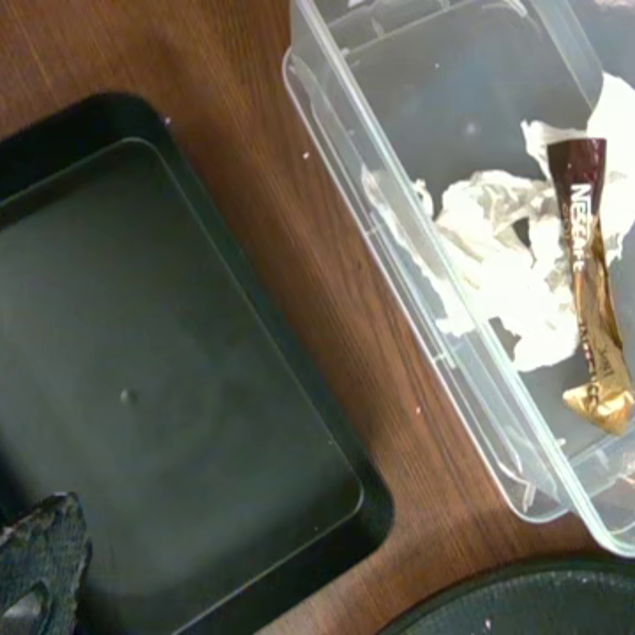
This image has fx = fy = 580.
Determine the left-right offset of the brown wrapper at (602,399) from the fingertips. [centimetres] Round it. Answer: right by 14
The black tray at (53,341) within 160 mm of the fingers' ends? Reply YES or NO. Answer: NO.
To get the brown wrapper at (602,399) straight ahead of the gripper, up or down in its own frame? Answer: down
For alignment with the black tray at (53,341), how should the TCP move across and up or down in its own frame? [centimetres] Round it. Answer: left by 17, down by 7
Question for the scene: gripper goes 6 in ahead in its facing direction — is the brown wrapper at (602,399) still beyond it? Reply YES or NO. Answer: YES.
